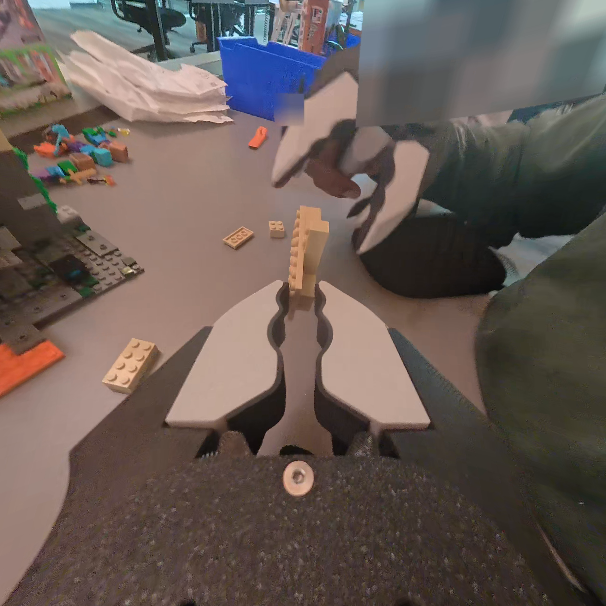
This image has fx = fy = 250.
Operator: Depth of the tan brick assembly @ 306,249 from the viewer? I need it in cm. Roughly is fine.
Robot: It's about 13 cm away.
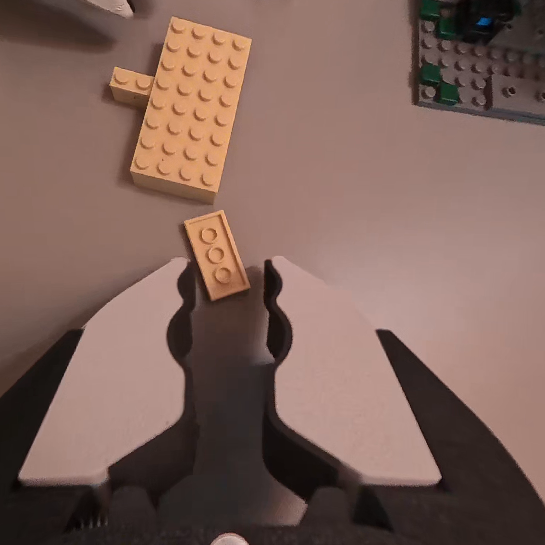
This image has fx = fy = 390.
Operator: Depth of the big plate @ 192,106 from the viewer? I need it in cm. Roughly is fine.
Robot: It's about 15 cm away.
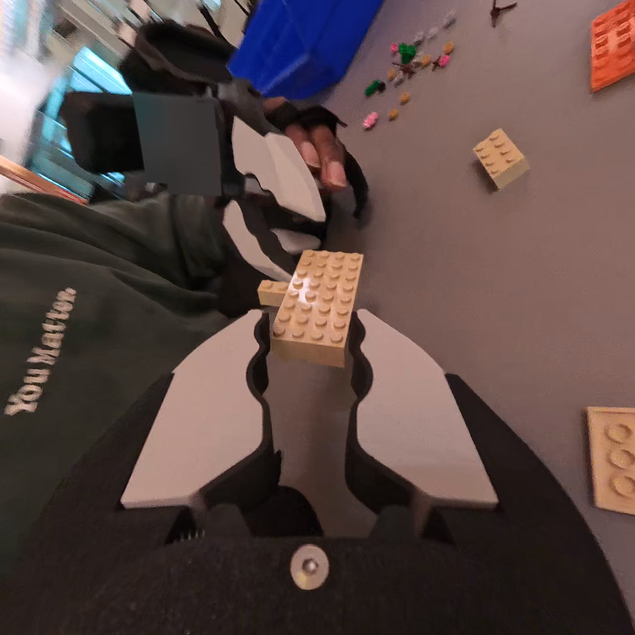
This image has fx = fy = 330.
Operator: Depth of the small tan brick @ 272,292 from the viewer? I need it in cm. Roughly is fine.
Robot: It's about 16 cm away.
